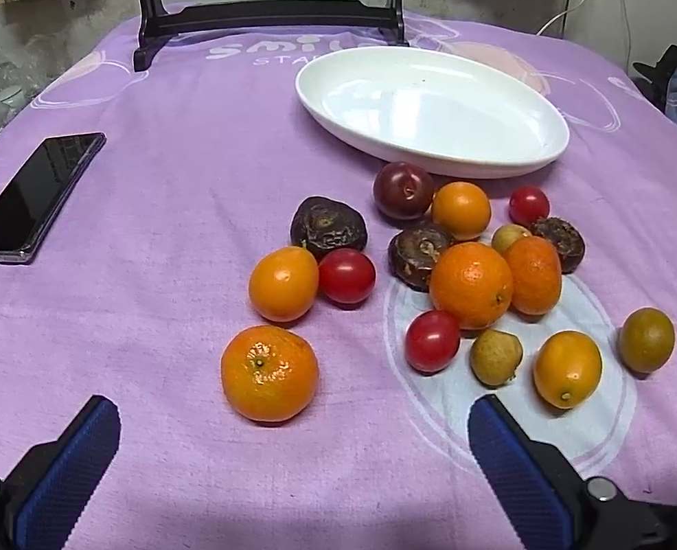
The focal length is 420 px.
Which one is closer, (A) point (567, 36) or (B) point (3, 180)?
(B) point (3, 180)

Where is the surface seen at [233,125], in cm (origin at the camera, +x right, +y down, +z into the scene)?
(-9.1, -13.4, 35.1)

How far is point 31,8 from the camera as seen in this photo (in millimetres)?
861

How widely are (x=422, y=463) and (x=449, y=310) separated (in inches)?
2.99

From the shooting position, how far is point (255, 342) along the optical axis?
6.87 inches

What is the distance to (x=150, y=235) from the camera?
25.6 centimetres

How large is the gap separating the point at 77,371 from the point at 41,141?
10.92 inches

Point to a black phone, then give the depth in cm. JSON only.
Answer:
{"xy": [34, 197], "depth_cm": 26.9}

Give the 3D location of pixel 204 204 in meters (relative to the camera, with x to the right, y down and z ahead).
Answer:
(-0.091, -0.049, 0.278)

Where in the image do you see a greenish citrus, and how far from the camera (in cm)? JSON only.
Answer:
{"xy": [646, 338], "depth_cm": 19.3}

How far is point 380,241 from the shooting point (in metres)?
0.266

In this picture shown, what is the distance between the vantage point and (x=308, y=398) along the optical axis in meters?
0.177

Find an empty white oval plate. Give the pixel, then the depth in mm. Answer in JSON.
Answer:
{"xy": [428, 108], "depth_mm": 390}

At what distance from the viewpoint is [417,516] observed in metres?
0.157

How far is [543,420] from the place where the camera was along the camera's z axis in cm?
18.9

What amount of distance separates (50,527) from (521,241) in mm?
242

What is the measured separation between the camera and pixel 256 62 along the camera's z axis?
44.1 centimetres

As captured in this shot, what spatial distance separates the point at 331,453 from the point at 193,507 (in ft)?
0.213

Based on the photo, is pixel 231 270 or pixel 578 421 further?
pixel 231 270

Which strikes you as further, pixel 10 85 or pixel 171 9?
pixel 10 85
